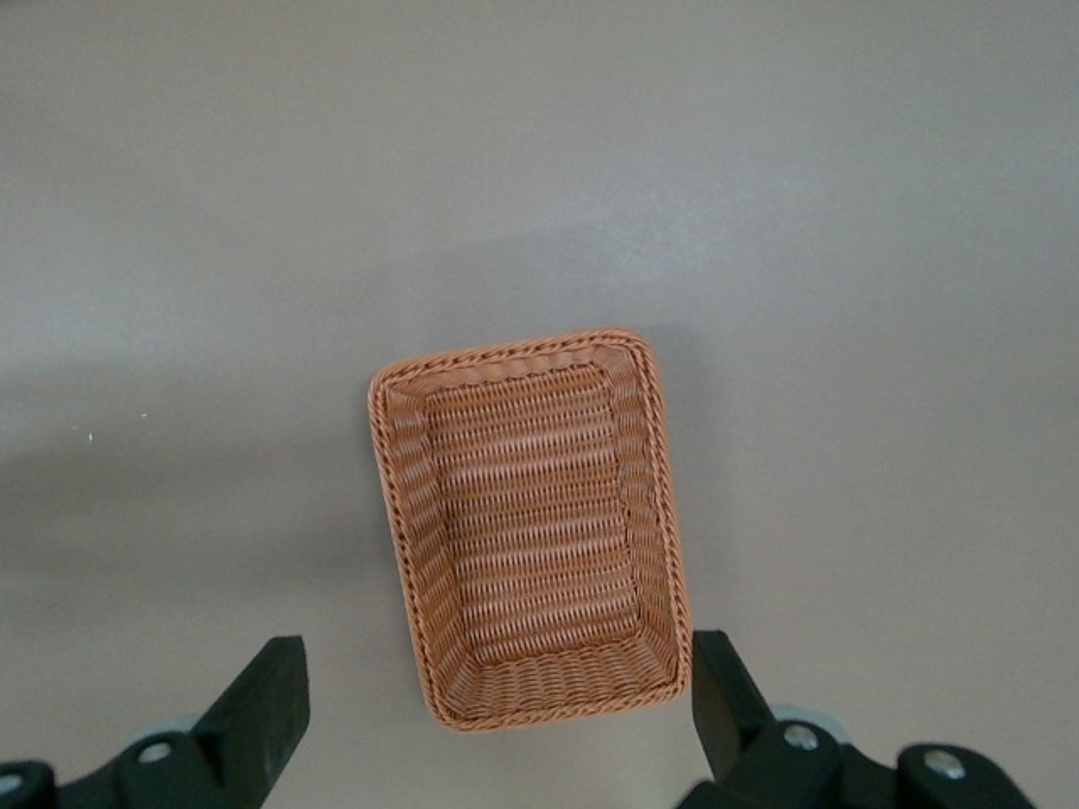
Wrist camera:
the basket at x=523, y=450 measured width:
0.238 metres
